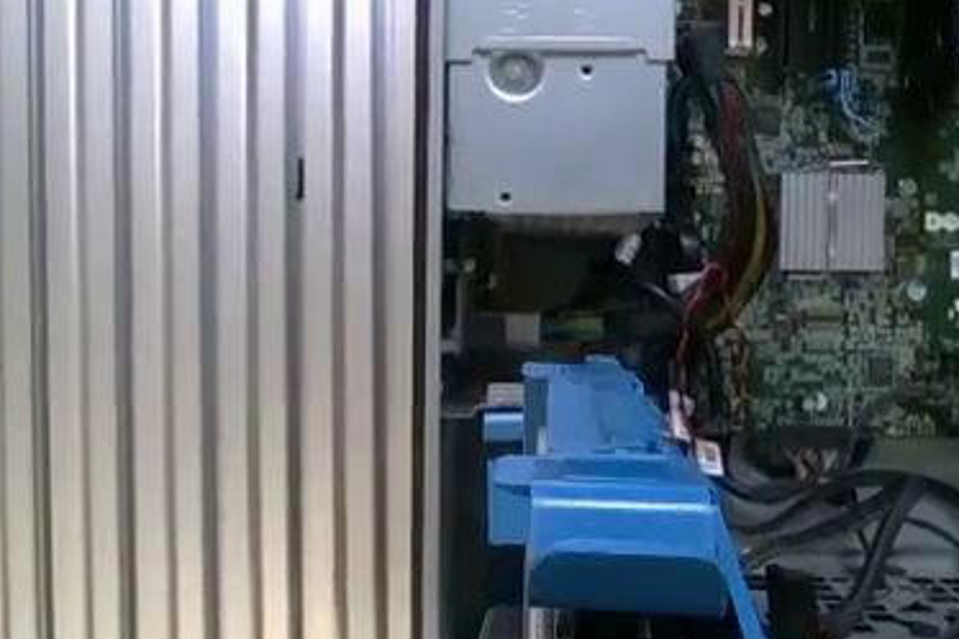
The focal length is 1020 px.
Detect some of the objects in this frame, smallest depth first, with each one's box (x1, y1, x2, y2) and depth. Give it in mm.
black cable: [713, 472, 813, 508], 430 mm
black cable: [736, 472, 908, 547], 433 mm
black cable: [741, 488, 895, 570], 447 mm

